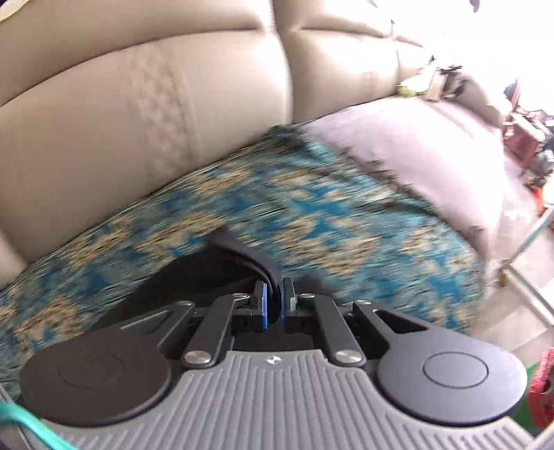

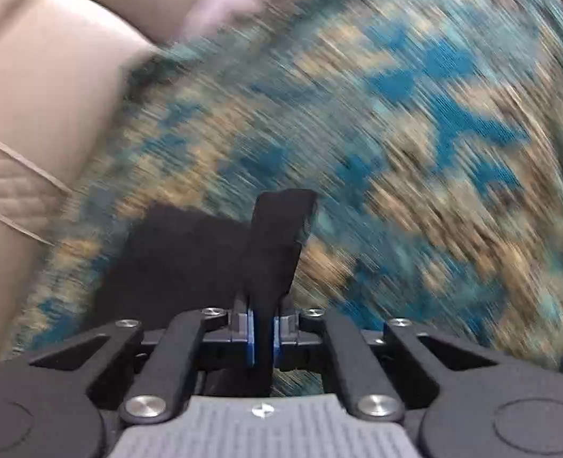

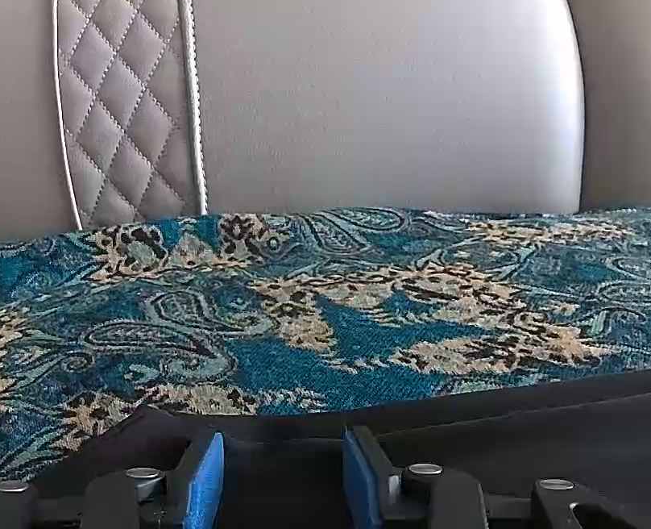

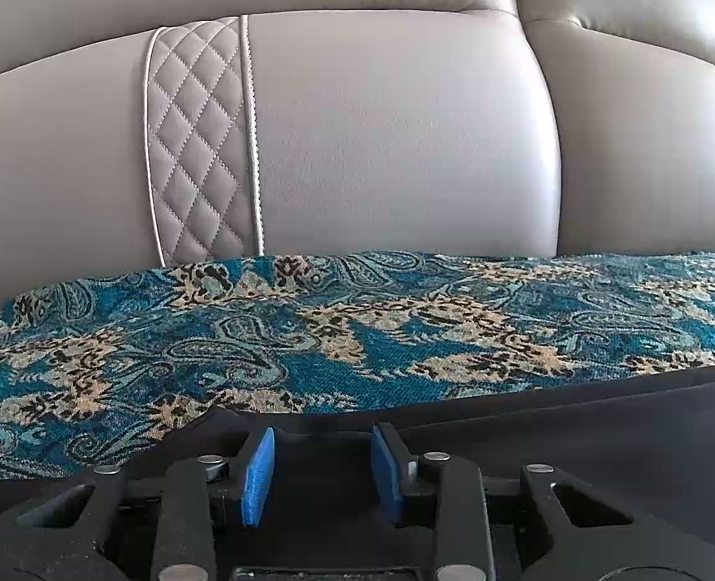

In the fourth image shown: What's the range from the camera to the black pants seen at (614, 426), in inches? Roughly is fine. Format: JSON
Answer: {"result_in": 6}
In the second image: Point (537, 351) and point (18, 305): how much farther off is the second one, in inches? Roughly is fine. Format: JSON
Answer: {"result_in": 13}
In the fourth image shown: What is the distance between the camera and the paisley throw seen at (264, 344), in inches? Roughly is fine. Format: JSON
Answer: {"result_in": 10}
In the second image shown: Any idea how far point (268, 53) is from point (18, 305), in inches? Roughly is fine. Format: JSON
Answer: {"result_in": 18}
